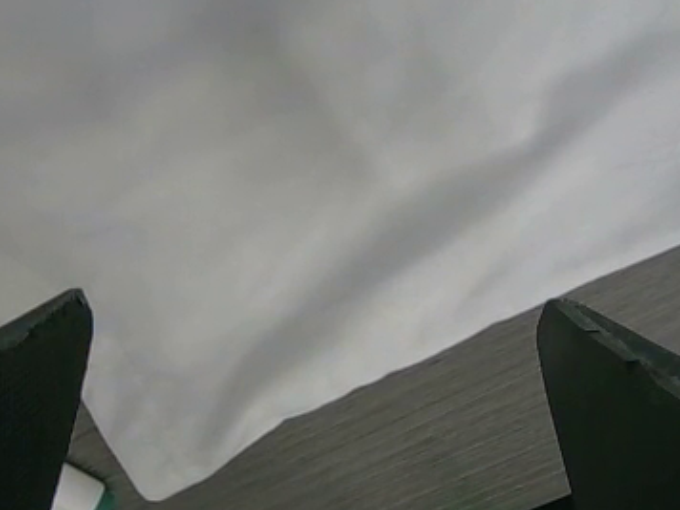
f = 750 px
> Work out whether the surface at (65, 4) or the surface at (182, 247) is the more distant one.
surface at (182, 247)
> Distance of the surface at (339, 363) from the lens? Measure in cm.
22.2
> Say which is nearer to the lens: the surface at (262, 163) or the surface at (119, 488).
surface at (262, 163)
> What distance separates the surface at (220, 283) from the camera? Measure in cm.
21.2
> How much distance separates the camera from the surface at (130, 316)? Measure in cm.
21.7
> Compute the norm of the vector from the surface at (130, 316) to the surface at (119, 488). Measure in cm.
8.5
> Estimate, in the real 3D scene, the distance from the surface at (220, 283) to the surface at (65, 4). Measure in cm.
8.6
